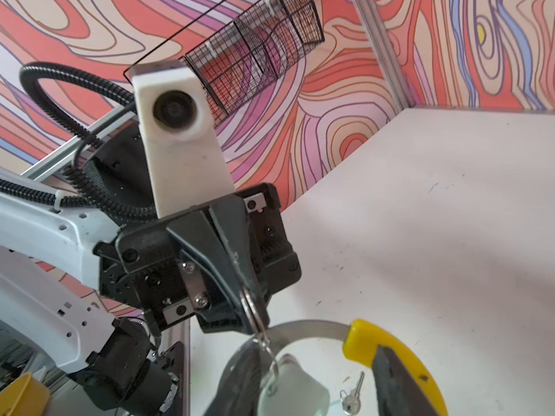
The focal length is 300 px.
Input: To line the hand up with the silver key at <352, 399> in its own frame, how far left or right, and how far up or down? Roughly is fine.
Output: Go 4 centimeters to the right and 24 centimeters down.
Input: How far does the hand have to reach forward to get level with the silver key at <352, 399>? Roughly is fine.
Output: About 13 centimeters along the axis.
